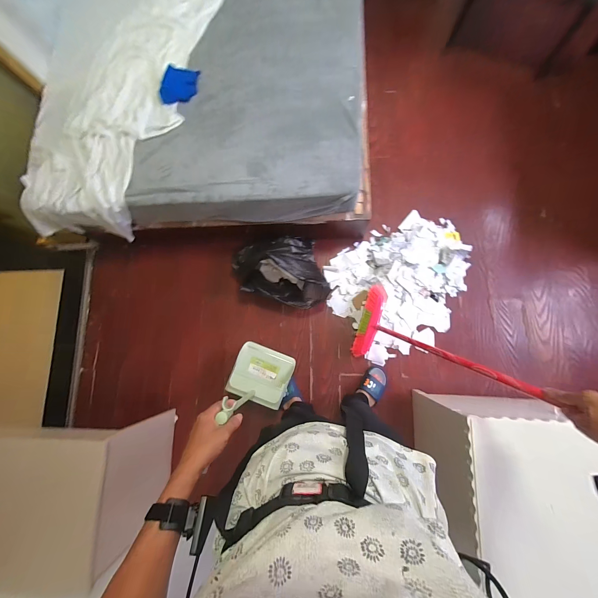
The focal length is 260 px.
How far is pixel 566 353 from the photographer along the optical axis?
1.304m

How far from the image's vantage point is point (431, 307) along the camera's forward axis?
133.4cm

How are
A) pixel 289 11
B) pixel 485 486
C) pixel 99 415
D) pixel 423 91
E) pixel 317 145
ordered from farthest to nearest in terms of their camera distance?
pixel 423 91
pixel 99 415
pixel 289 11
pixel 317 145
pixel 485 486

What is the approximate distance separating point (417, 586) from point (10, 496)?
78.69 inches

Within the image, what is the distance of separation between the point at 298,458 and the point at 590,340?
173.4 cm

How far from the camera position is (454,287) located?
1356 mm

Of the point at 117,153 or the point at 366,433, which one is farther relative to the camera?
the point at 117,153

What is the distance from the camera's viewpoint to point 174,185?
44.84 inches

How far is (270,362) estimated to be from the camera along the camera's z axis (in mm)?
1276

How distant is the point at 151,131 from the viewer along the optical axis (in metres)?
1.180

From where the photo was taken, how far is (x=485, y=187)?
146.3 centimetres

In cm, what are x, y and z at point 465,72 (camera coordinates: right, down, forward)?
(96.3, -131.0, 152.1)

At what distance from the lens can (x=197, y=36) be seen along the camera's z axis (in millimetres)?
1286

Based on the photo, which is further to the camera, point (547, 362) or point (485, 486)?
point (547, 362)

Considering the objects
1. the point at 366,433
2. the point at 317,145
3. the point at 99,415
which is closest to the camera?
the point at 366,433

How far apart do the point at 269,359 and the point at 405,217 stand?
1.063 metres

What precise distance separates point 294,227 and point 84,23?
57.33 inches

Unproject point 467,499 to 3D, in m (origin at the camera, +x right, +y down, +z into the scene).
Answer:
(0.473, 0.561, 0.736)

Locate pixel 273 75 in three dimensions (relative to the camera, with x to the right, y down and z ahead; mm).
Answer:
(-115, -1006, 1183)

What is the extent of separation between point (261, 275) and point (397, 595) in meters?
1.225

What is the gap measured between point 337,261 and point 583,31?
178.5cm

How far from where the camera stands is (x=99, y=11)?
52.66 inches
